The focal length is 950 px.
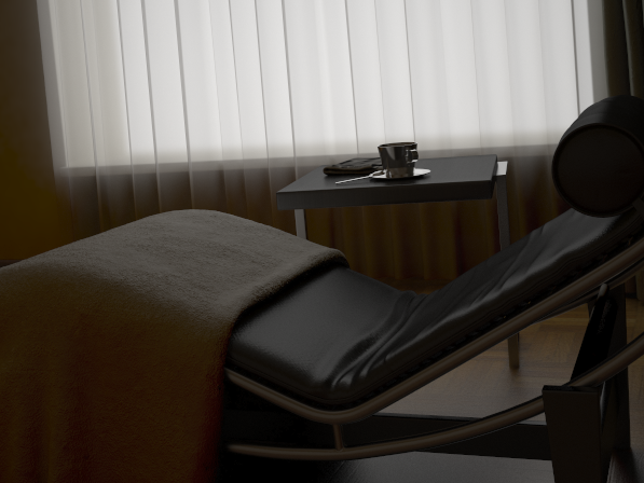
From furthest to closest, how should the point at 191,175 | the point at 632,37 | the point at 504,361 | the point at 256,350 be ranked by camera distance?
the point at 191,175 > the point at 632,37 > the point at 504,361 > the point at 256,350

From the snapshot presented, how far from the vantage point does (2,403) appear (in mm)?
1652

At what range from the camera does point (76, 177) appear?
3723 millimetres

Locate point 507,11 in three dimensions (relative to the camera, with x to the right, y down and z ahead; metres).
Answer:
(0.60, -0.74, 3.01)

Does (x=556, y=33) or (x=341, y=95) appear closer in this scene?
(x=556, y=33)

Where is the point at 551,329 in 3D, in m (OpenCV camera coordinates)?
(0.65, 0.25, 2.75)

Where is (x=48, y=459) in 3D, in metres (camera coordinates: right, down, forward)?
(-0.46, 0.36, 1.64)

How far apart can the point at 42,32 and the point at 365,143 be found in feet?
4.58

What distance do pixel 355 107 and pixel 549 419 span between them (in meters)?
2.06

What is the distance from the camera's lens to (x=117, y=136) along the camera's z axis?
12.0ft

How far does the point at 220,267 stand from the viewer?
1.76 m

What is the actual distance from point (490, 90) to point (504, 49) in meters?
0.14

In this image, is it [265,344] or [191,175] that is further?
[191,175]

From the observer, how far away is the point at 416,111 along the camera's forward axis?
3.18m

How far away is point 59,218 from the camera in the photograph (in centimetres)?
382

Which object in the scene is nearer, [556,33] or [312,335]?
[312,335]

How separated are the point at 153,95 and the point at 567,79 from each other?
150cm

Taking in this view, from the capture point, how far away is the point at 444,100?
315 centimetres

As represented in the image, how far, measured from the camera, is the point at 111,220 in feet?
12.1

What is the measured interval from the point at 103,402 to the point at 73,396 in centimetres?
5

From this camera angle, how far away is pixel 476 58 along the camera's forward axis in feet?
10.1

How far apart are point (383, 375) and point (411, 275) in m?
1.91

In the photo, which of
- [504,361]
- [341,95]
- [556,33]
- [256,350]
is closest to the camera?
[256,350]
